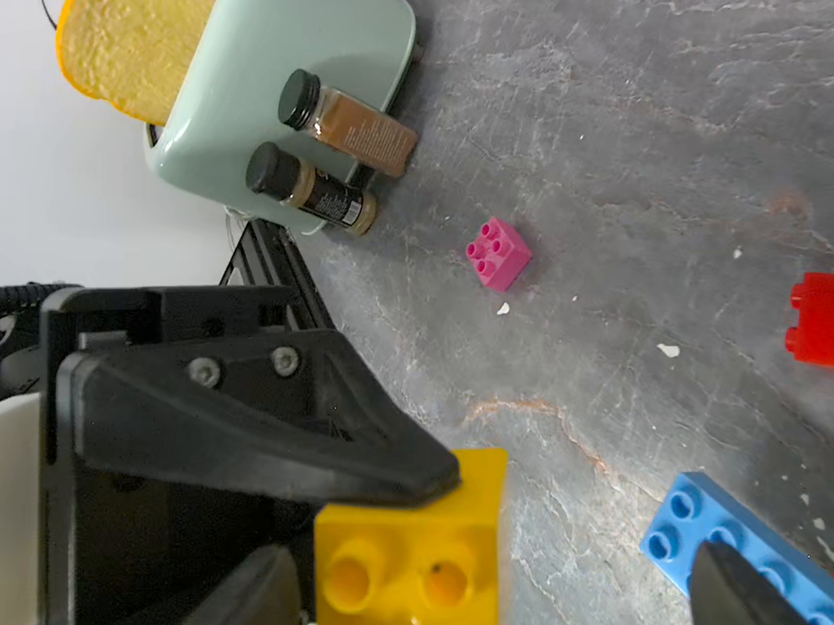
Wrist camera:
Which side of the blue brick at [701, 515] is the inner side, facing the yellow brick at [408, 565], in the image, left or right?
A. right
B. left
B. left
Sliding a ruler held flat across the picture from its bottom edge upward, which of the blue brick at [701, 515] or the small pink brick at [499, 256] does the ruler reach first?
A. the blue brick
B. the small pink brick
A. the blue brick
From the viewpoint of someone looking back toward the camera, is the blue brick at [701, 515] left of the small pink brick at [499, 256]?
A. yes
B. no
A. yes
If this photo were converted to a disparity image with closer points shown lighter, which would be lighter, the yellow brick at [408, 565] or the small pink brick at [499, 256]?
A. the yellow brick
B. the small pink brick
A. the yellow brick
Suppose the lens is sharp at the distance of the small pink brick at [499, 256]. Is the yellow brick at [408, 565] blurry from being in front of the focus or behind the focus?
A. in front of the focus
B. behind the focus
A. in front of the focus
